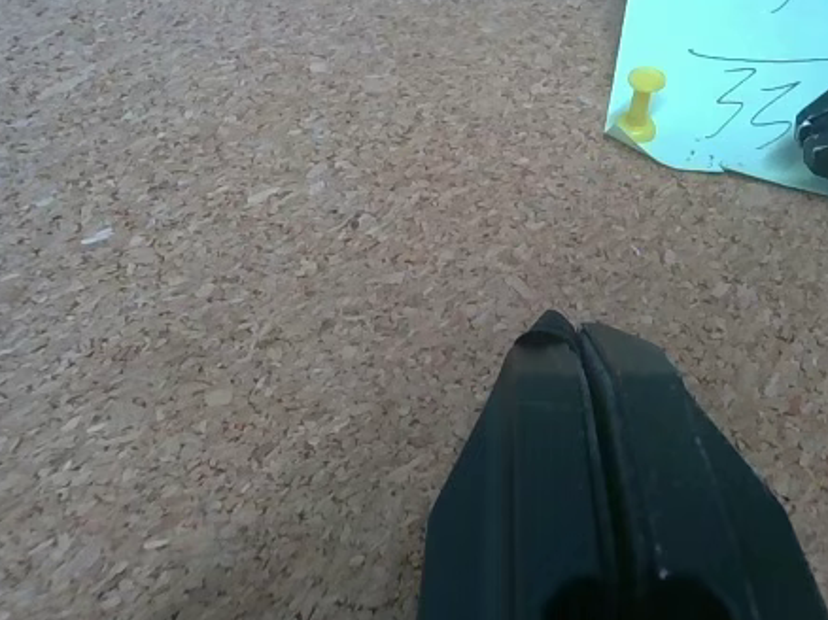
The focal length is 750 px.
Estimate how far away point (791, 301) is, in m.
0.116
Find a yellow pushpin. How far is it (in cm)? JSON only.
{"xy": [649, 80], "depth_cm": 13.1}
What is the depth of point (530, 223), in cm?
12.3
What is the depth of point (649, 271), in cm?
11.8
